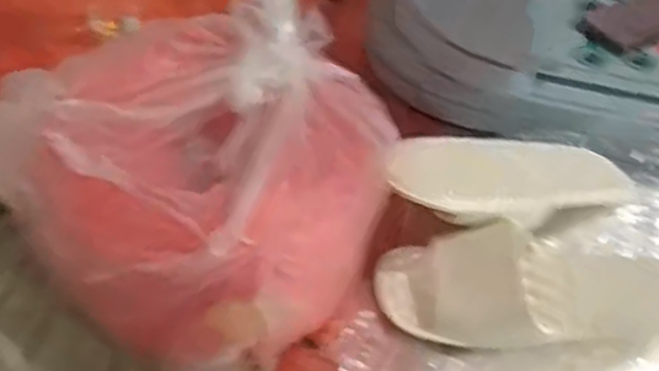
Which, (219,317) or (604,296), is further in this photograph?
(604,296)

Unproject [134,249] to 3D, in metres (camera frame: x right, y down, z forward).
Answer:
(-0.137, 0.045, 0.575)

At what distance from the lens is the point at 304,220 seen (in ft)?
1.908

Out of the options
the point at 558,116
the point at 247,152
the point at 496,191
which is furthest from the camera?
the point at 558,116

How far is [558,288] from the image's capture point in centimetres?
66.4

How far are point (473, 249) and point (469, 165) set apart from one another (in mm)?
93

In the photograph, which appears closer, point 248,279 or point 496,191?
point 248,279

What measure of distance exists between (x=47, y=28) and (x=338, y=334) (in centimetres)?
58.5

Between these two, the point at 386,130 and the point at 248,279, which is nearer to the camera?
the point at 248,279

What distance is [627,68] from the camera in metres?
0.831

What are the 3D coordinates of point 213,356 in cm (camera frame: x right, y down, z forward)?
(-8.3, 12.3, 58.6)

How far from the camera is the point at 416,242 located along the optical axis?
742 mm

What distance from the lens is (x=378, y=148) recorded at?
65.3 cm

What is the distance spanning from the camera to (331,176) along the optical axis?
59.1 centimetres

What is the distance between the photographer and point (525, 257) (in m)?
0.675

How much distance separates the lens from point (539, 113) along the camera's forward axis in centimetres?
80.0

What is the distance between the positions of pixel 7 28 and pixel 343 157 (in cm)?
56.2

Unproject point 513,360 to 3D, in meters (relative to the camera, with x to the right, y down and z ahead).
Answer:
(0.145, 0.138, 0.641)

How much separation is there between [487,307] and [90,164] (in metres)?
0.324

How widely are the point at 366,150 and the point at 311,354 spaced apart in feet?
0.555

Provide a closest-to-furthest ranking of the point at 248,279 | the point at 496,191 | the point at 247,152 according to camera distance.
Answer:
the point at 248,279, the point at 247,152, the point at 496,191

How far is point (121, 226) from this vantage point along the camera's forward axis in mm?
580

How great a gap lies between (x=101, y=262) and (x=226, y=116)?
150 millimetres
